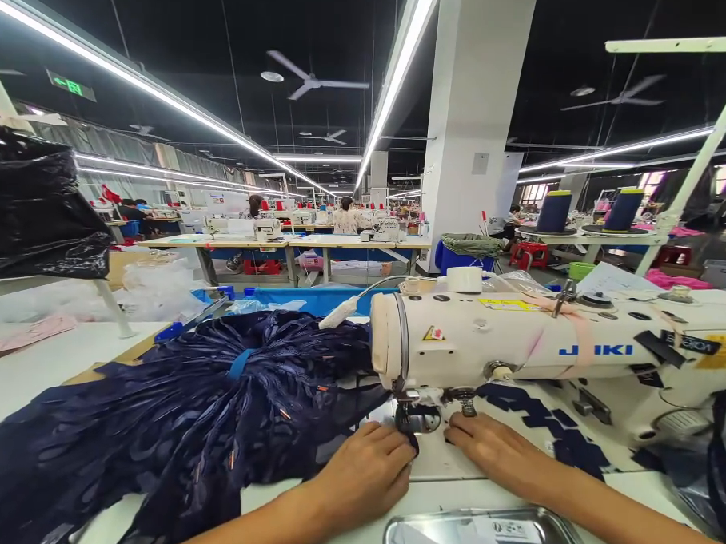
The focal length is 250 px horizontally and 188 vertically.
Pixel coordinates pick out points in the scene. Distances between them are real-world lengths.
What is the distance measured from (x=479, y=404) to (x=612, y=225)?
55.5 cm

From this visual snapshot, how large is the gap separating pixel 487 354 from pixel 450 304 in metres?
0.068

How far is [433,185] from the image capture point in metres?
2.610

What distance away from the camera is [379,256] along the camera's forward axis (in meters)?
2.401

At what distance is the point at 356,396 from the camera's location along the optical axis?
1.273 ft

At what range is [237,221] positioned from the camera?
2.104 metres

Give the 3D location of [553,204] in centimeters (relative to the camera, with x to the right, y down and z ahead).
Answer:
(38.5, -18.1, 50.2)

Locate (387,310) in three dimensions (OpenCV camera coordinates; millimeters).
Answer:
(24, 50, 244)

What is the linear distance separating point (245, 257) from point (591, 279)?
3564 millimetres

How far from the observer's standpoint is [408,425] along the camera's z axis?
0.341 metres

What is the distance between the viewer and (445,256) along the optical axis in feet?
9.101

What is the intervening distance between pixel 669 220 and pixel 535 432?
62.8 centimetres

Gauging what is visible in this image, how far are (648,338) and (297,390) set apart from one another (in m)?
0.388

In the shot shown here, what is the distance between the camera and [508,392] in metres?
0.390

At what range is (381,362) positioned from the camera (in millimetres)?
237

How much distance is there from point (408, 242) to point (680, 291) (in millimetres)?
1839

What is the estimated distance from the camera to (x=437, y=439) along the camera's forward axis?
12.28 inches

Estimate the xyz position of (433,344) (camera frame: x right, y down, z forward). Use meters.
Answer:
(0.063, 0.087, 0.223)
